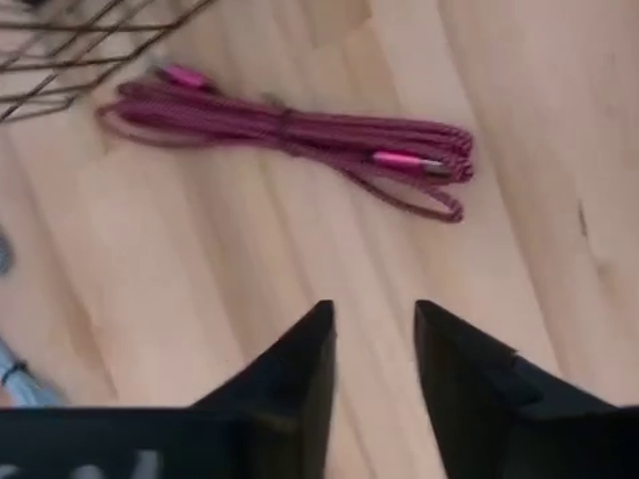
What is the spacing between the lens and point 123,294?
0.256 meters

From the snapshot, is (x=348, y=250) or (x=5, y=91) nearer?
(x=348, y=250)

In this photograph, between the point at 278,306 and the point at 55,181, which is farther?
the point at 55,181

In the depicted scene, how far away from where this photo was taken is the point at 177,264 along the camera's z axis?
23.2 cm

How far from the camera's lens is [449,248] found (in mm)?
168

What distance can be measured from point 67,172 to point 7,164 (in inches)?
2.17

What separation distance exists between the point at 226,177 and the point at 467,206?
4.36 inches

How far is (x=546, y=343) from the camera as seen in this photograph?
0.521 feet

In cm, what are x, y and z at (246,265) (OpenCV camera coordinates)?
(-3.5, 1.3, 21.3)

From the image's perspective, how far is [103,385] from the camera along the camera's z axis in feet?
0.926

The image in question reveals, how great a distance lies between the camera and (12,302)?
1.008 ft

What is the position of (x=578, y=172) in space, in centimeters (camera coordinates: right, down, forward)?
(8.8, -2.3, 14.3)

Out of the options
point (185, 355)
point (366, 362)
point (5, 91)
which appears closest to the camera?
point (366, 362)

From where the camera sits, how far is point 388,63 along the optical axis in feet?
0.538

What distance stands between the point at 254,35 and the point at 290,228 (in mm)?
84

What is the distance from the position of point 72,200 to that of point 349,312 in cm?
17.8

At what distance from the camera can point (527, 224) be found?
0.154m
